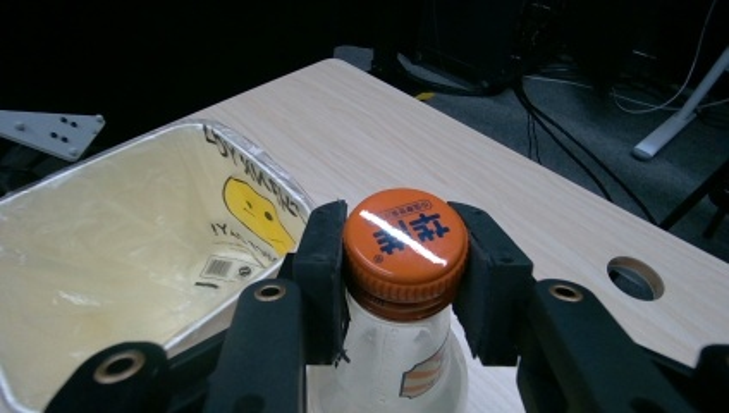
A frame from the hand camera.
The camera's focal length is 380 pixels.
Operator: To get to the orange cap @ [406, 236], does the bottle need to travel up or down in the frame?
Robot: Up
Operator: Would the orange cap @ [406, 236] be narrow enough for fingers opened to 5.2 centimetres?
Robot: Yes
